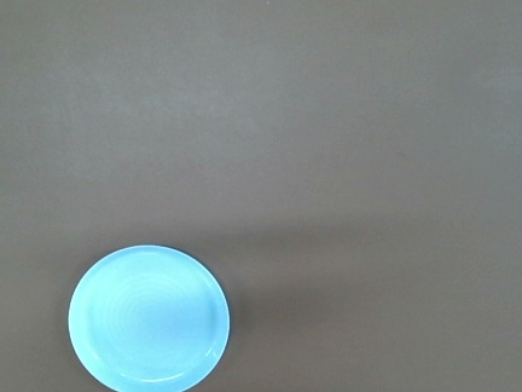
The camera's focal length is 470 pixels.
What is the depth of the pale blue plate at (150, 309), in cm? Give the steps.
Real size ≈ 18.4 cm
Edges: (69, 321), (228, 321)
Size in pixels = 228 - 69 = 159 px
Distance from the camera = focal length · real size / size in pixels = 470 · 18.4 / 159 = 54.4 cm
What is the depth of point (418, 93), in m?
0.52
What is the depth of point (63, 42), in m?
0.49
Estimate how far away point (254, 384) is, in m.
0.58
